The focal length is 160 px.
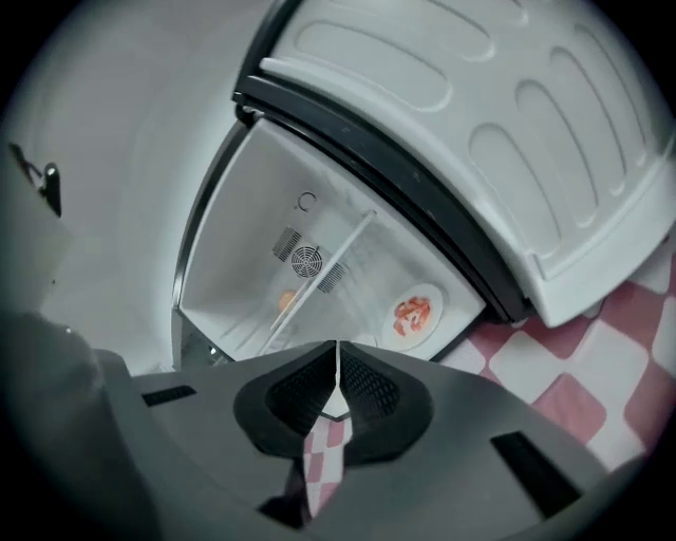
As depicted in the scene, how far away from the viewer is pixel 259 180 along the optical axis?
23.0cm

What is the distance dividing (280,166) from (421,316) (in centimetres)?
38.8

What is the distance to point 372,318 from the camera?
1.451 feet

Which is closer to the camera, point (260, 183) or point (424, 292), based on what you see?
point (260, 183)

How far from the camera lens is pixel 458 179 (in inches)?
3.76

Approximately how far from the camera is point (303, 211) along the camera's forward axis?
0.381m

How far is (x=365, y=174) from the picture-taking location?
5.05 inches

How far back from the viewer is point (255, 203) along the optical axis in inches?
10.49

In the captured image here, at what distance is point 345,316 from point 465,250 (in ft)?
1.222

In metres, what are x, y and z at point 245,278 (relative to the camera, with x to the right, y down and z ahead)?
(-0.273, 0.034, 0.428)

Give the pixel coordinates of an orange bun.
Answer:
(287,300)

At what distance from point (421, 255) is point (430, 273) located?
6.67 inches

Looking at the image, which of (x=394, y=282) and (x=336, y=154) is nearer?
(x=336, y=154)

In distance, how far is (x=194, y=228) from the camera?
0.645 ft

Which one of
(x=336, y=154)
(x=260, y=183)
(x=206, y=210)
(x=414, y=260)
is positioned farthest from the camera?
(x=414, y=260)

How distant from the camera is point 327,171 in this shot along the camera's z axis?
17.4 centimetres

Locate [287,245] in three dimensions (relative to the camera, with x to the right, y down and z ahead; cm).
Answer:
(-13.4, -5.6, 40.6)

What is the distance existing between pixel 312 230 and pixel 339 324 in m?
0.280
